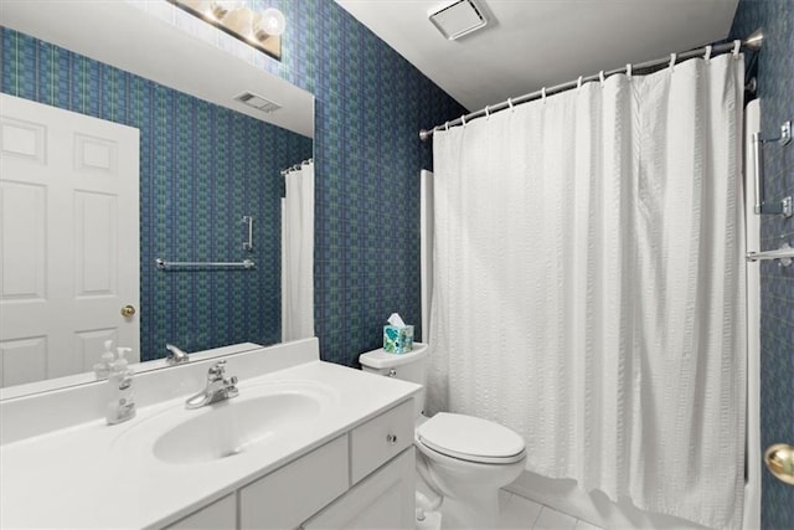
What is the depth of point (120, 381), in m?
0.906
